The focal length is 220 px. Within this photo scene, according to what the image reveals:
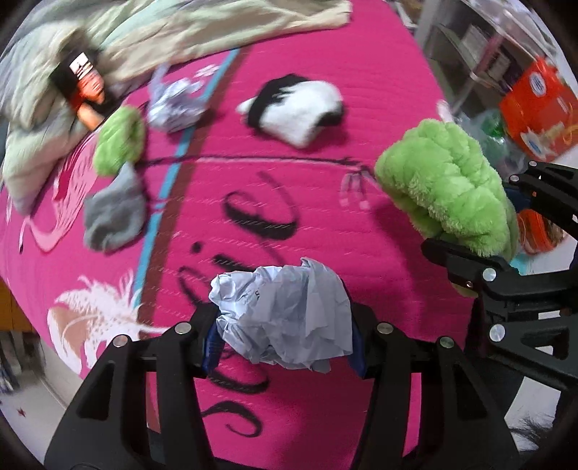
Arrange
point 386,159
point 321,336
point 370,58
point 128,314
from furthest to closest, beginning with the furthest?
1. point 370,58
2. point 128,314
3. point 386,159
4. point 321,336

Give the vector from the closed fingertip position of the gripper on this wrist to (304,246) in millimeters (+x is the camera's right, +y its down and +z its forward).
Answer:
(16, -22, 37)

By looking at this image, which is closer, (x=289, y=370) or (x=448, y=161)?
(x=448, y=161)

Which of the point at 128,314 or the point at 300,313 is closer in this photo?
the point at 300,313

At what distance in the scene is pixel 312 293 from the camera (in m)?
0.07

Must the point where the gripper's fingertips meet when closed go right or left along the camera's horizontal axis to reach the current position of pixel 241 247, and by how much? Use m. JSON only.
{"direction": "left", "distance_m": 0.032}

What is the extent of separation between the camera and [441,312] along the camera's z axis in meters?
0.15

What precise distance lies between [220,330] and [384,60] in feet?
1.17

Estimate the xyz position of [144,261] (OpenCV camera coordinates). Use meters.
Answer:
(-0.130, 0.030, 0.178)

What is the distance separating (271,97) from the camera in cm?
16.6

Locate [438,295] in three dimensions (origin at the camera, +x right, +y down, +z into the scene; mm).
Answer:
(134, 57, 153)

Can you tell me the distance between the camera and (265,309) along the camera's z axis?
67mm

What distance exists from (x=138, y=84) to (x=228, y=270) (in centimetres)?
35.6

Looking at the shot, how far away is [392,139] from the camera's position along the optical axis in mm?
188

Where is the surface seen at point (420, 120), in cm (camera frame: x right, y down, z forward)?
(15.7, -12.5, 19.6)

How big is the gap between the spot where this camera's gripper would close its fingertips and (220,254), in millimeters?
67

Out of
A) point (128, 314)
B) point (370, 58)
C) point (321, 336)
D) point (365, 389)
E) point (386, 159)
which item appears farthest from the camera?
point (370, 58)

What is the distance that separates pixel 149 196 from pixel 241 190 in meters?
0.10

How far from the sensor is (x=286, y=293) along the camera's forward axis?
0.234 ft

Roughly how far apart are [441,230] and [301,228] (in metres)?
0.10

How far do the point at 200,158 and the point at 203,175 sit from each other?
0.02 metres

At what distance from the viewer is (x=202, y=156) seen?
199 millimetres

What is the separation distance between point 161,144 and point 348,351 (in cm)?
25.6

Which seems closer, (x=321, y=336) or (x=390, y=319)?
(x=321, y=336)

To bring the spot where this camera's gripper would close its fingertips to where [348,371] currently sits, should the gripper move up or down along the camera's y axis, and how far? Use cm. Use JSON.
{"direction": "down", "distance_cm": 7.6}

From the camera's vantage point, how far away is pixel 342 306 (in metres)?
0.08

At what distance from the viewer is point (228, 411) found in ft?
0.47
